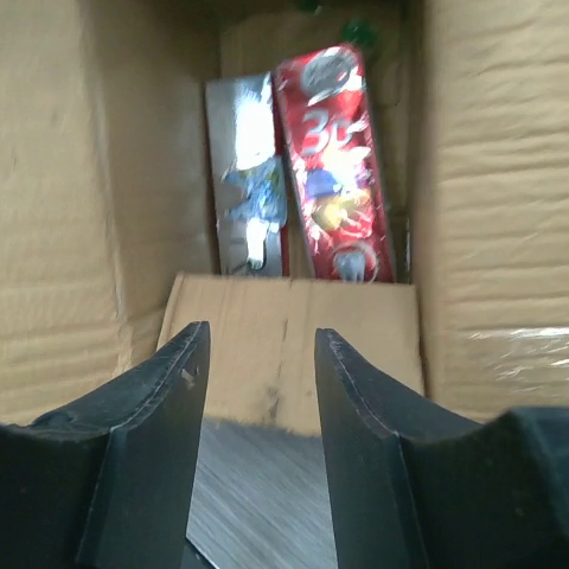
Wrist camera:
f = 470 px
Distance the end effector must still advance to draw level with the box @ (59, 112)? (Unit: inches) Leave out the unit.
4.3
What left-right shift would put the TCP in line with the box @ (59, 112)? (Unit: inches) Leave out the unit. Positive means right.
-3.6
